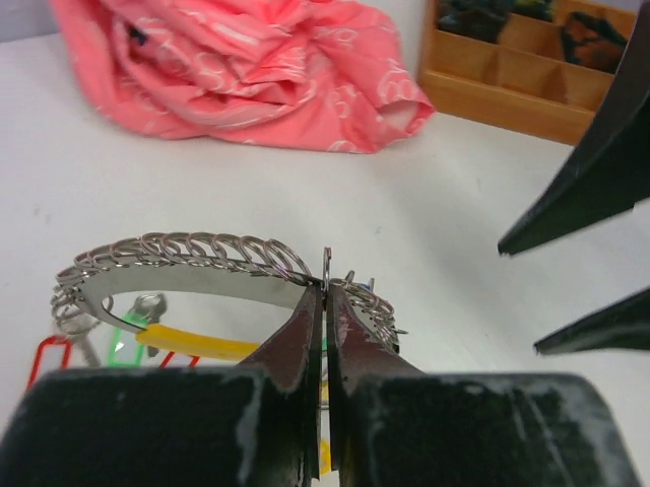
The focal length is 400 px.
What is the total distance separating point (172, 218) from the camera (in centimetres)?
36.1

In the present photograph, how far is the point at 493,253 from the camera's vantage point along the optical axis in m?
0.392

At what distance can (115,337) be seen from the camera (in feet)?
0.981

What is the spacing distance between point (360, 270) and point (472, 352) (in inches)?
4.71

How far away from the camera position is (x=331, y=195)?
399 millimetres

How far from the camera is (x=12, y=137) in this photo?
14.88 inches

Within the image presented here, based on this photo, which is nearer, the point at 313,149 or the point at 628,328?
the point at 628,328

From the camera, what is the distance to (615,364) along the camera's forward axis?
35.2 cm

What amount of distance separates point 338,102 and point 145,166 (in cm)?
21.2

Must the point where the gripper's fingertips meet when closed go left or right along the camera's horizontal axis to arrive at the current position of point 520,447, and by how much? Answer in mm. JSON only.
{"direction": "right", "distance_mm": 17}

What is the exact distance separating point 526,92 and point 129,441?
602 millimetres

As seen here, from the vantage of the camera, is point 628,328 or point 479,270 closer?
point 628,328

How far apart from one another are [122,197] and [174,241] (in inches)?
10.63

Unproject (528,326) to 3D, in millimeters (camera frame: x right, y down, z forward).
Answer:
(179, 76, 358)

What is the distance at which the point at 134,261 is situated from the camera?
13.3 cm

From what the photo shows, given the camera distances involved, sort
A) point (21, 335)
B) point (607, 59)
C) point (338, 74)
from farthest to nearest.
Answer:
1. point (607, 59)
2. point (338, 74)
3. point (21, 335)

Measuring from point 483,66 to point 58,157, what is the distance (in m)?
0.497

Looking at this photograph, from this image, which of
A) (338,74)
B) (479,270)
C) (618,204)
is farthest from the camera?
(338,74)

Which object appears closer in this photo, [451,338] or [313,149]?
[451,338]

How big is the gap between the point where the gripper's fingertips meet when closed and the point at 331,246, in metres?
0.222

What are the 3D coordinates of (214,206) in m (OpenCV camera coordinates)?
(-0.110, -0.034, 0.373)

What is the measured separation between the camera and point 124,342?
29.9 cm

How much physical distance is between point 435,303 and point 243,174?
0.223 metres

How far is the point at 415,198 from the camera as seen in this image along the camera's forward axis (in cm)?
41.3

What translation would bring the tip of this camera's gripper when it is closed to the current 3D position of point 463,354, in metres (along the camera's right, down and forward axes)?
(0.115, 0.076, 0.187)

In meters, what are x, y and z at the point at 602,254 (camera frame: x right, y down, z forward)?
(0.285, 0.012, 0.411)

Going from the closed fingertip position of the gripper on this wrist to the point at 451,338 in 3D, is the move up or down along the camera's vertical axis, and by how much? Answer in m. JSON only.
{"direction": "down", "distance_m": 0.063}
